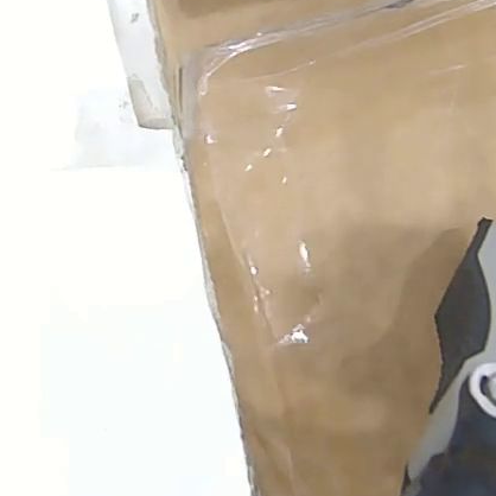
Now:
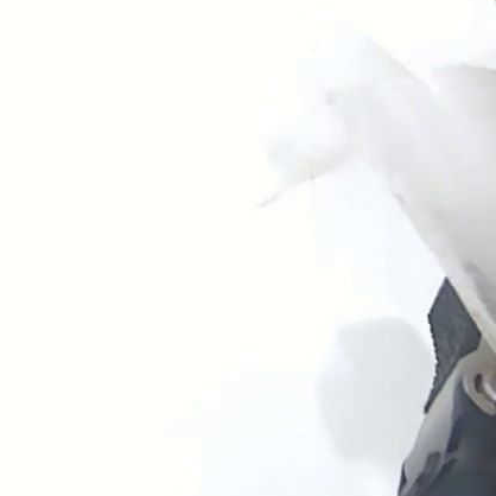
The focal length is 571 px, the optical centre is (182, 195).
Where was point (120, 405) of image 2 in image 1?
out of view
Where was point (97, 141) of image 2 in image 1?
out of view
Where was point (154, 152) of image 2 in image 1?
out of view
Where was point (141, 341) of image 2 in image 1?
out of view
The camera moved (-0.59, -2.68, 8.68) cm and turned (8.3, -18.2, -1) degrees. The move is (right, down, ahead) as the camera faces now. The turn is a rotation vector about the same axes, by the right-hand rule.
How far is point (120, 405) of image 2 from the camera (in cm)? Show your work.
Same point in image 1: out of view, so can't triangulate
Estimated depth ~ 29.1 cm
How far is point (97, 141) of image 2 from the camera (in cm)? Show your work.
Same point in image 1: out of view, so can't triangulate
Estimated depth ~ 34.6 cm
